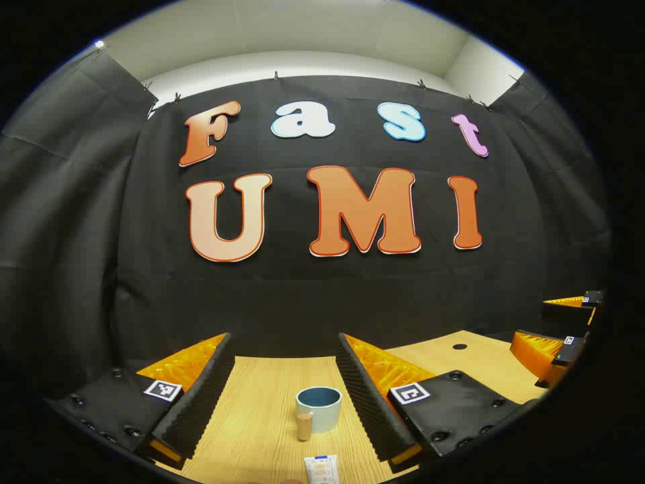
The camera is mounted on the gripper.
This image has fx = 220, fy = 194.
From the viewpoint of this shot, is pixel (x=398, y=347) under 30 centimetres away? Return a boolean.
False
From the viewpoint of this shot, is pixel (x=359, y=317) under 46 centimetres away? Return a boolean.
False
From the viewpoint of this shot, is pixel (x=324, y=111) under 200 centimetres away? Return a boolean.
True
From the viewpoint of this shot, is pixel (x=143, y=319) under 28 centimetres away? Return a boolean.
False
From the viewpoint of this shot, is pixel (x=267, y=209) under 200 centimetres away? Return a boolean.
True
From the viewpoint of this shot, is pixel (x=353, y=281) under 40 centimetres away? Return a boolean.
False
